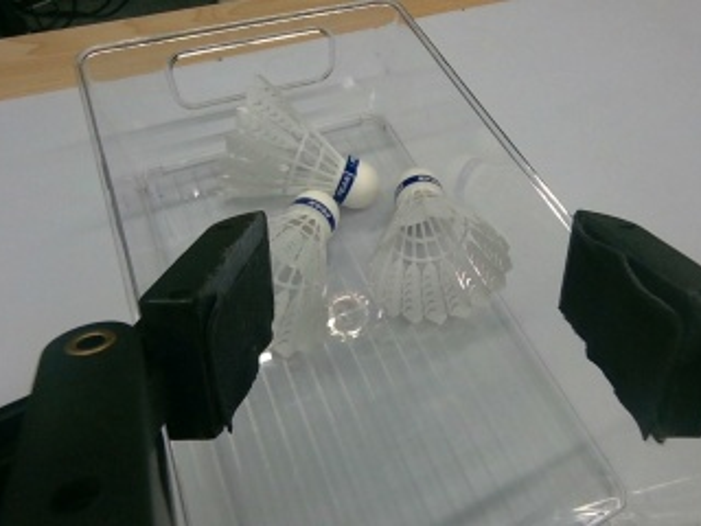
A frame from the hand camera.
Estimate the camera's range to the spot at (583, 191). (Unit: mm)
Answer:
285
Estimate the camera's range to the spot at (533, 439). (Unit: mm)
Answer:
205
Estimate the camera's range to the spot at (71, 371). (Unit: mm)
Answer:
68
Estimate the camera's range to the spot at (200, 99). (Unit: mm)
Answer:
315
Estimate the camera's range to the spot at (299, 290). (Unit: mm)
Answer:
222
Estimate the camera's range to the spot at (220, 79). (Unit: mm)
Answer:
327
Is the spot at (255, 461) at less than 300 millimetres from the camera? Reply YES or NO.
Answer:
YES
Distance of the spot at (71, 371) relative to the spot at (583, 191), in mm?
Answer:
290
